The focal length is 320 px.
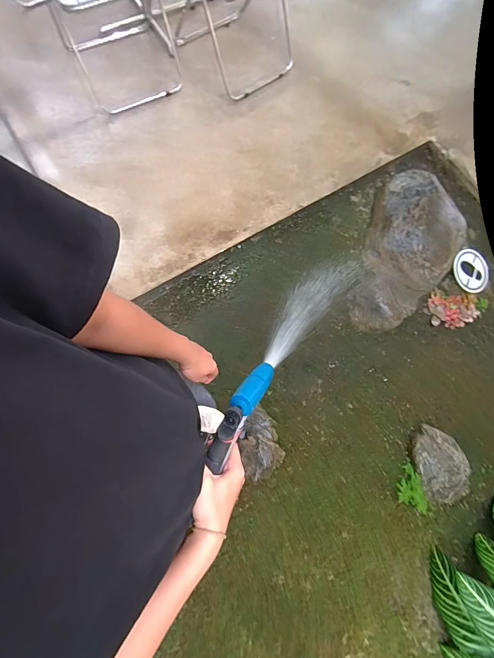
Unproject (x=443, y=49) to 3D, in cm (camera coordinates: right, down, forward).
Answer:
(97.8, -139.2, 159.4)

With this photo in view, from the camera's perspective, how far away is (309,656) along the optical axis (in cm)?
82.9

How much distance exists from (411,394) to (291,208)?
0.909 metres

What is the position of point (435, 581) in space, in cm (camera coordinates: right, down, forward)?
(54.5, 72.7, 92.4)

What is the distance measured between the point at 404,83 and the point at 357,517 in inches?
75.75

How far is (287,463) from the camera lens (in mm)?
1107

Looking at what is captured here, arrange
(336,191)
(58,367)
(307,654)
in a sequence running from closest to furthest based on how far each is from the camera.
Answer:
(58,367) < (307,654) < (336,191)

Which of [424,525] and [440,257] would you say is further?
[440,257]

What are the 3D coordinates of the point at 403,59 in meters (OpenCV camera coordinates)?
(0.785, -1.351, 1.604)

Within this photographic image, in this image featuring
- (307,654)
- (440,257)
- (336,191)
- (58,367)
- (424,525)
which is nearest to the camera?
(58,367)

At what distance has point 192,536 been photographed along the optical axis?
1.165 feet

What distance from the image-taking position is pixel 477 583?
853 mm

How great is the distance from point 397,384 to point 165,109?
1.592 meters

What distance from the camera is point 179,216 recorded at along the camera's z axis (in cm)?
140.4

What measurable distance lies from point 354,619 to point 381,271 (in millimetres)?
1139

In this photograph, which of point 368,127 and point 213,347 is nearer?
point 213,347

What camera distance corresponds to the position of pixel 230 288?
134.6cm

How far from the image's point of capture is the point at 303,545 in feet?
3.183

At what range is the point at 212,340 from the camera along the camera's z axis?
1.275m

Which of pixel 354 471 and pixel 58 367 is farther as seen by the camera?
pixel 354 471

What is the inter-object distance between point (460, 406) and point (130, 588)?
1.288 metres

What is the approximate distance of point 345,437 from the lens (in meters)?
1.146

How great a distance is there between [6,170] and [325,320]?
1.220m
